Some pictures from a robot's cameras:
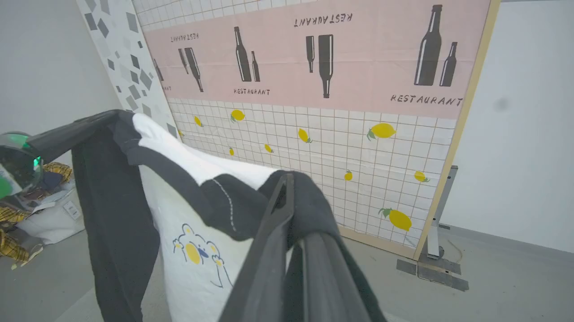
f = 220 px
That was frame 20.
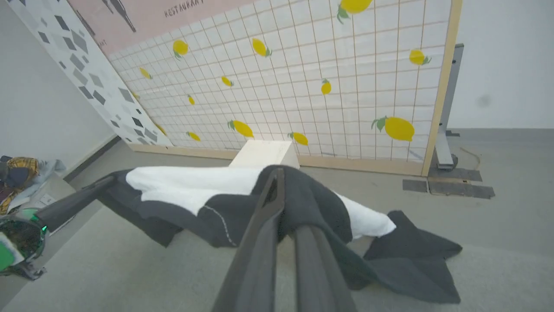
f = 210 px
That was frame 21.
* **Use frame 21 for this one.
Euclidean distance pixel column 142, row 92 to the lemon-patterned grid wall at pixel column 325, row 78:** 890 millimeters
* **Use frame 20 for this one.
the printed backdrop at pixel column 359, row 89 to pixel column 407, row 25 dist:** 195 millimeters
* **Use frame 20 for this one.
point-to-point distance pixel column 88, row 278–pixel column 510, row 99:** 1835 millimeters
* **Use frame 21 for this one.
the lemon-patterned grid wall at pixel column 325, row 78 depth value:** 623 millimeters
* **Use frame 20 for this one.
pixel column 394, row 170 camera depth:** 737 millimeters
